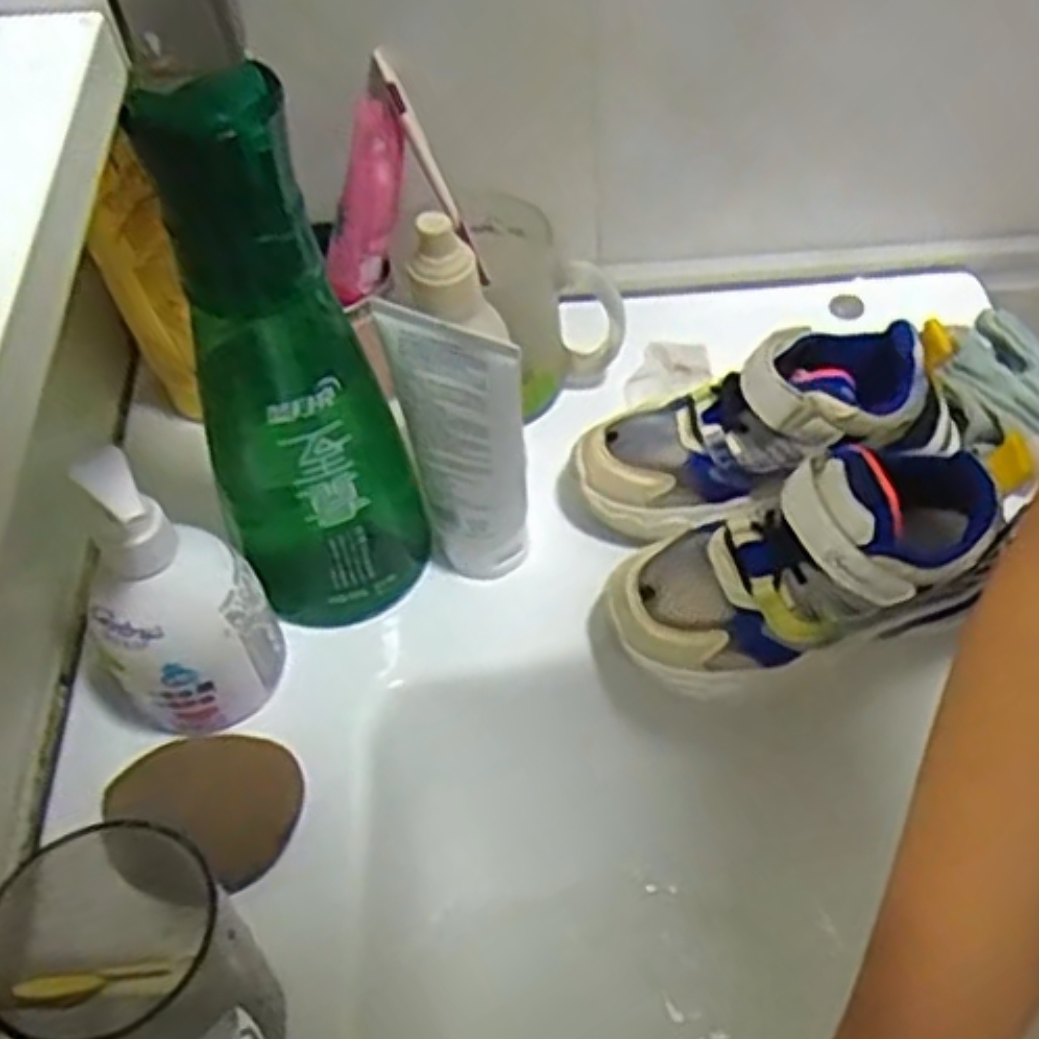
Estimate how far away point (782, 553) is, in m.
0.48
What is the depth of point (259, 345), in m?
0.45
